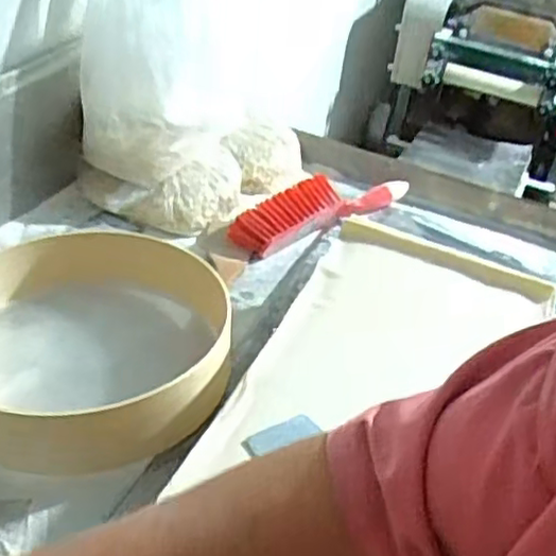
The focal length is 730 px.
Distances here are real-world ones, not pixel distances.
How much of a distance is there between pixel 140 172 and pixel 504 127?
1.54 m

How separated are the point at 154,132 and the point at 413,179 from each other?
0.39m

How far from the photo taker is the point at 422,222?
1.07 m

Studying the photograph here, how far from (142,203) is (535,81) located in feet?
4.28

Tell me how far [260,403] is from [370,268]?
245mm

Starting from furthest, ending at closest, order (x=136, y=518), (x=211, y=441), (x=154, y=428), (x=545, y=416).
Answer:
(x=154, y=428) > (x=211, y=441) > (x=136, y=518) > (x=545, y=416)

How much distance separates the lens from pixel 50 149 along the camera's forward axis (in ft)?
3.26

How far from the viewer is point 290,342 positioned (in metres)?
0.70

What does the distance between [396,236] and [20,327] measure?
42.8cm

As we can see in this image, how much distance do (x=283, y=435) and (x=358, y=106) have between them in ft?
6.22

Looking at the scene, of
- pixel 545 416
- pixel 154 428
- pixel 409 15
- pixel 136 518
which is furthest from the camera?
pixel 409 15

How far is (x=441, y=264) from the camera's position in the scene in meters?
0.82

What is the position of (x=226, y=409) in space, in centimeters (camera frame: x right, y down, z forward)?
(-4.3, 11.0, 60.9)

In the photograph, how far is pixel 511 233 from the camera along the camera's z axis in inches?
42.43

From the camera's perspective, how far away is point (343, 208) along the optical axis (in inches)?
39.70

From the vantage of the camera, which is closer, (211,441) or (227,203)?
(211,441)

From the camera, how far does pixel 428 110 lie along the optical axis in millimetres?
2444

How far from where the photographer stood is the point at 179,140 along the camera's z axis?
97.3 cm

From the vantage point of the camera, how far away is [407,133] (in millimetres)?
2484

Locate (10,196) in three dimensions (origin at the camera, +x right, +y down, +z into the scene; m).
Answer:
(-0.356, -0.108, 0.981)

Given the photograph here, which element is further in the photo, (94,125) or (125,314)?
(94,125)

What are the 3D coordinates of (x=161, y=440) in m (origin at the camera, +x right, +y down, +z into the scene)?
(-0.105, 0.147, 0.653)

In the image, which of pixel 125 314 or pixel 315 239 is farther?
pixel 315 239
